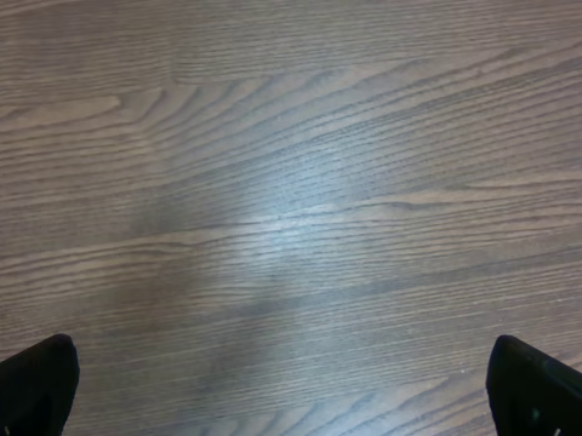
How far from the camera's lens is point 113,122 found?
0.329 m

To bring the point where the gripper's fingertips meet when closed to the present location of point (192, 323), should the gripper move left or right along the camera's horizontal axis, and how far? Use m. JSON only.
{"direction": "left", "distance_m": 0.078}

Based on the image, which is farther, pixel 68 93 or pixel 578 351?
pixel 578 351

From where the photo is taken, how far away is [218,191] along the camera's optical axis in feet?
1.100

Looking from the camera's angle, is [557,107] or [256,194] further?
[557,107]

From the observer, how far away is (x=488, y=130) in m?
0.368

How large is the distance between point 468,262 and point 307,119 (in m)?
0.192

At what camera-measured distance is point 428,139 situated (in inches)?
14.19

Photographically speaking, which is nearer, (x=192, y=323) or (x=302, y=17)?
(x=192, y=323)

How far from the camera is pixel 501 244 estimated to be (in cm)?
36.1

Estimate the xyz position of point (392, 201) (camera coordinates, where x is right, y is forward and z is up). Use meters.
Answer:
(0.089, 0.352, 0.014)

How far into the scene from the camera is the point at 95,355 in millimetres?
314

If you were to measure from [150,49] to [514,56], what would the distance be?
1.099 feet

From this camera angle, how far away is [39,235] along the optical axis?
31.6cm

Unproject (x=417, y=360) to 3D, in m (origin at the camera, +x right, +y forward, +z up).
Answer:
(0.110, 0.345, -0.124)

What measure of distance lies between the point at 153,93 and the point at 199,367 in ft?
0.773

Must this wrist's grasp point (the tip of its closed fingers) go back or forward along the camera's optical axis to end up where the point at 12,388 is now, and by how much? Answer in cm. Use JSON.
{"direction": "back", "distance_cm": 2.5}

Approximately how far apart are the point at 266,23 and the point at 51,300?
30.0 centimetres

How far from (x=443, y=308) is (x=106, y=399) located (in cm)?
29.5

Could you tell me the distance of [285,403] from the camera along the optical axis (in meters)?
0.330

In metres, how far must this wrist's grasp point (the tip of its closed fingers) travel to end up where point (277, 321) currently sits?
0.245

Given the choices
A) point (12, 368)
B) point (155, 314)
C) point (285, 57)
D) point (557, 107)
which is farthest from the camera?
point (557, 107)

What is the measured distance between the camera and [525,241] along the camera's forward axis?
1.195 ft

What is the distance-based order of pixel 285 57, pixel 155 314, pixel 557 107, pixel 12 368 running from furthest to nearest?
pixel 557 107 > pixel 285 57 > pixel 155 314 > pixel 12 368

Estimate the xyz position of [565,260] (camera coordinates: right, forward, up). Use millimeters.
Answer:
(252, 367, -40)

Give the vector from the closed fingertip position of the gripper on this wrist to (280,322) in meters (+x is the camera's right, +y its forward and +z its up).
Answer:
(-0.005, 0.239, -0.055)

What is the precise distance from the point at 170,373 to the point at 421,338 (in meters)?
0.216
